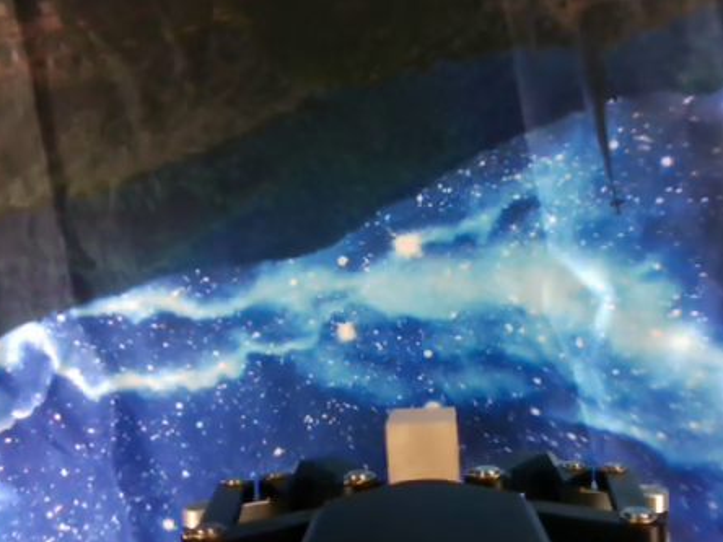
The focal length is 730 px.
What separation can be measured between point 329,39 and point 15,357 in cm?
20.3

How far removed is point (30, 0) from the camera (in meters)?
0.346

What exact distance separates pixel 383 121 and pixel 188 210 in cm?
9.7

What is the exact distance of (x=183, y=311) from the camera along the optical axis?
34.4 centimetres

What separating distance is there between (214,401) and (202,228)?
79 millimetres

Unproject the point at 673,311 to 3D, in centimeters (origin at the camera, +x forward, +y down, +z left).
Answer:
(32.2, 1.8, -14.1)

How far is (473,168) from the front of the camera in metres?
0.329

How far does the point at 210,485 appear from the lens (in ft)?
1.135

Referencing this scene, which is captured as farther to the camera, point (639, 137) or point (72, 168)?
point (72, 168)

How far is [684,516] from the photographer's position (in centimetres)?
32.5

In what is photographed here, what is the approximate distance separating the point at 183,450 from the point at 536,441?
0.162m

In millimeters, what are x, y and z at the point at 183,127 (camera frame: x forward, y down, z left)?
(341, -65, 80)

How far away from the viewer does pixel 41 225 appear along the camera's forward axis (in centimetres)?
34.9

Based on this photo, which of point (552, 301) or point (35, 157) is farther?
point (35, 157)

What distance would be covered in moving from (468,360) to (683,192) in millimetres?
123

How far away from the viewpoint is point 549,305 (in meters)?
0.328

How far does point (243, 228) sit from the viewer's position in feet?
1.116

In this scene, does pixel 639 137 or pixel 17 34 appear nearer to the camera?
pixel 639 137

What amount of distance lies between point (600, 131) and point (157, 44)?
0.663 feet

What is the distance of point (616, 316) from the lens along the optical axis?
325 millimetres

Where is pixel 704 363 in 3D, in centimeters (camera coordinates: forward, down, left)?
(32.1, 4.2, -15.5)
